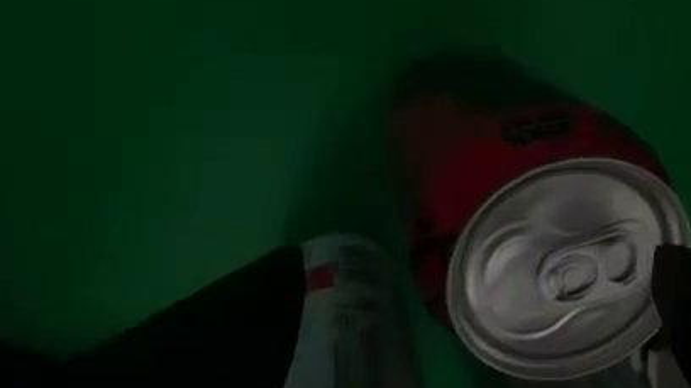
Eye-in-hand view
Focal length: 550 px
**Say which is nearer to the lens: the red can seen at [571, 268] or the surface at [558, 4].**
the red can seen at [571, 268]

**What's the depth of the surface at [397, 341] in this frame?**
18.8 centimetres

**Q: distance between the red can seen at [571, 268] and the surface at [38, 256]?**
22.6 centimetres

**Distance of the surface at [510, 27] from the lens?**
21.6 centimetres

